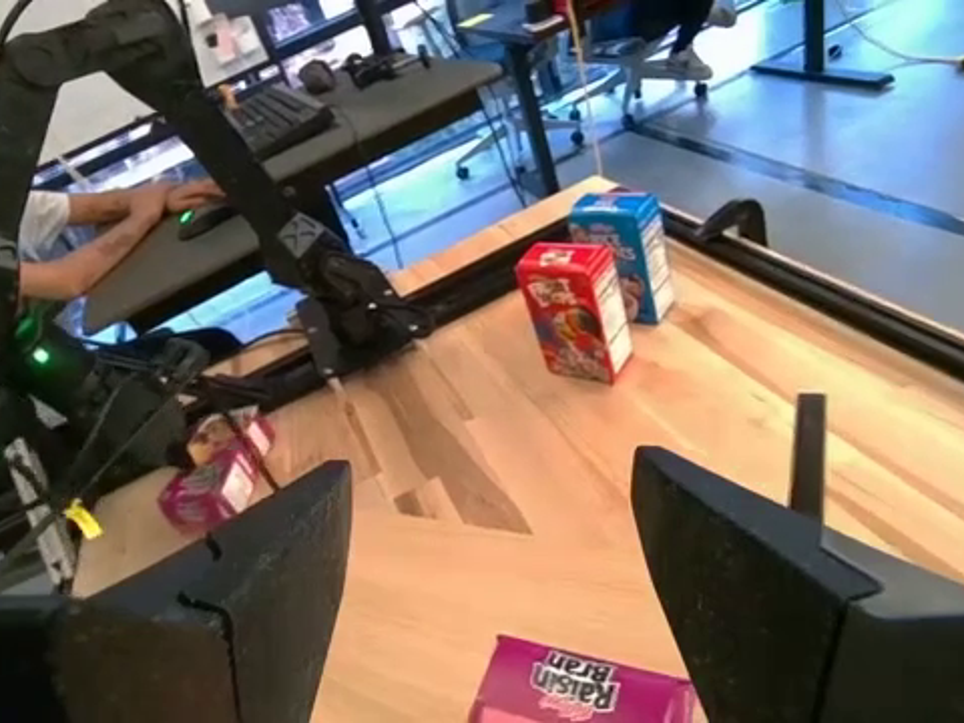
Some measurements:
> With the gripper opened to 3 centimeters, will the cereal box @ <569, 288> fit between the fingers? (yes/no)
no
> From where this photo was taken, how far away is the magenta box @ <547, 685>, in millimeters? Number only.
224
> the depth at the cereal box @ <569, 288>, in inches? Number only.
21.5
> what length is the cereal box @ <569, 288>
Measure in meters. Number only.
0.129
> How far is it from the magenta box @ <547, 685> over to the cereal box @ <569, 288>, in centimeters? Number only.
37.3
